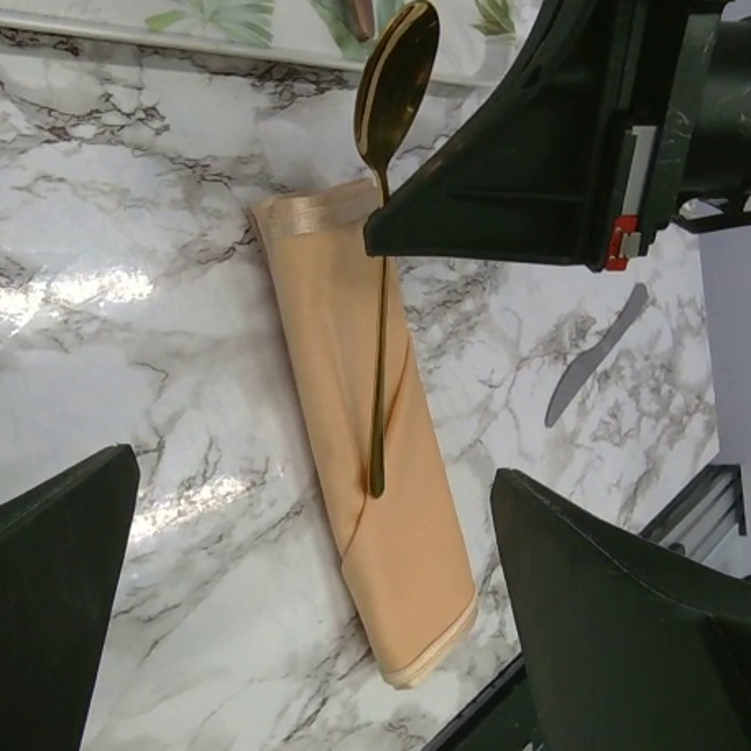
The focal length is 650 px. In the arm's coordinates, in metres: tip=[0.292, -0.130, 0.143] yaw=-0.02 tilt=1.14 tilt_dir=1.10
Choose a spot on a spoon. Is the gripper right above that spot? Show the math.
Spoon: at (396, 69)
Going straight down, the gripper lands at: (87, 472)
Gap right in the image ≈ 0.058 m
Gap up in the image ≈ 0.136 m
Image right, in the arm's axes = (cos(yaw), sin(yaw)) = (cos(-0.02), sin(-0.02)) = (1.000, -0.020)
Image up, in the arm's axes = (-sin(yaw), cos(yaw)) = (0.020, 1.000)
Move = gap right × image right + gap up × image up = 0.058 × (1.000, -0.020) + 0.136 × (0.020, 1.000) = (0.061, 0.135) m
Goal = tip + move = (0.292, -0.130) + (0.061, 0.135) = (0.353, 0.005) m
Distance to move = √(0.061² + 0.135²) = 0.148 m
Lined up (within 0.02 m)? 0.148 ≥ 0.02, so no
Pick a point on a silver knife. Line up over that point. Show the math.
Silver knife: at (575, 373)
Going straight down, the gripper lands at: (87, 472)
Gap right in the image ≈ 0.391 m
Gap up in the image ≈ 0.070 m
Image right, in the arm's axes = (cos(yaw), sin(yaw)) = (cos(-0.02), sin(-0.02)) = (1.000, -0.020)
Image up, in the arm's axes = (-sin(yaw), cos(yaw)) = (0.020, 1.000)
Move = gap right × image right + gap up × image up = 0.391 × (1.000, -0.020) + 0.070 × (0.020, 1.000) = (0.392, 0.062) m
Goal = tip + move = (0.292, -0.130) + (0.392, 0.062) = (0.684, -0.068) m
Distance to move = √(0.392² + 0.062²) = 0.397 m
Already lined up (within 0.02 m)? 0.397 ≥ 0.02, so no
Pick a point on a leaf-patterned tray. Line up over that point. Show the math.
Leaf-patterned tray: at (294, 32)
Going straight down, the gripper lands at: (87, 472)
Gap right in the image ≈ 0.088 m
Gap up in the image ≈ 0.210 m
Image right, in the arm's axes = (cos(yaw), sin(yaw)) = (cos(-0.02), sin(-0.02)) = (1.000, -0.020)
Image up, in the arm's axes = (-sin(yaw), cos(yaw)) = (0.020, 1.000)
Move = gap right × image right + gap up × image up = 0.088 × (1.000, -0.020) + 0.210 × (0.020, 1.000) = (0.092, 0.208) m
Goal = tip + move = (0.292, -0.130) + (0.092, 0.208) = (0.384, 0.078) m
Distance to move = √(0.092² + 0.208²) = 0.227 m
Already lined up (within 0.02 m)? 0.227 ≥ 0.02, so no
